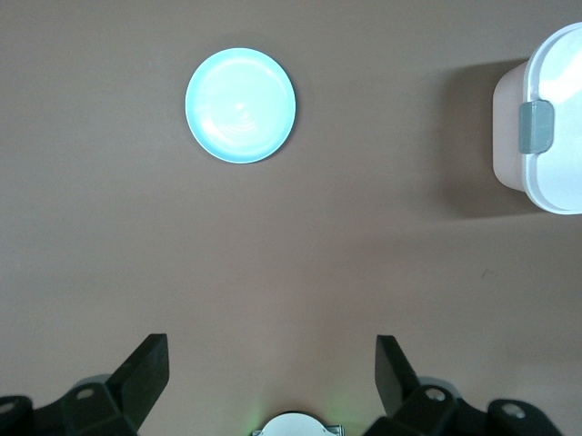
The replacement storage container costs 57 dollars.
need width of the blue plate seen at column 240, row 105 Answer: 186 millimeters
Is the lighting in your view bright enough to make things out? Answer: Yes, the scene is lit well enough to see the objects clearly.
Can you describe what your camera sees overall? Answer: I'm looking at a plain greyish-brown surface with a round, pale blue dish-like object and, partly cut off at the right edge, a container with a whitish lid and a grey-blue clip. Two dark gripper fingers show in the lower corners, with a rounded white part between them at the bottom edge.
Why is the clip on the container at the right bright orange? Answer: The clip isn't orange; it's a muted grey-blue.
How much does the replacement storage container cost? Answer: It costs 57 dollars.
